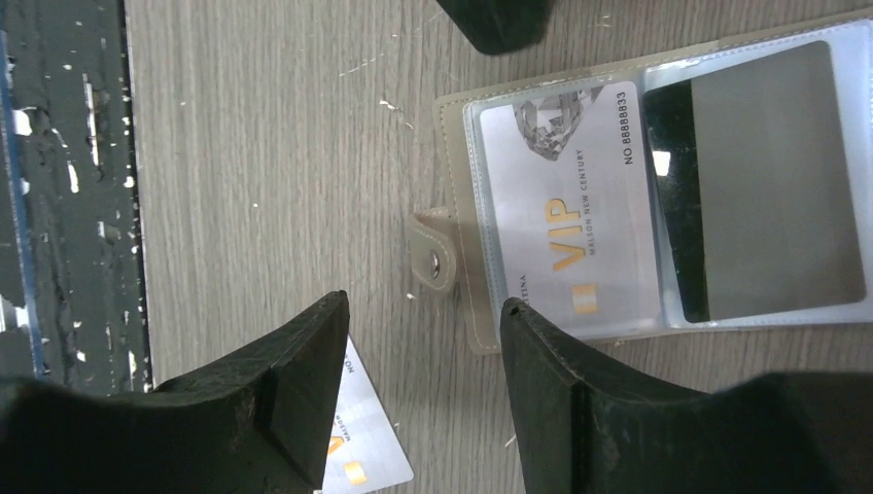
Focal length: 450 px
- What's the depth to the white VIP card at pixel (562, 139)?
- 15.8 cm
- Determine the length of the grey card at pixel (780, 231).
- 8.4 cm
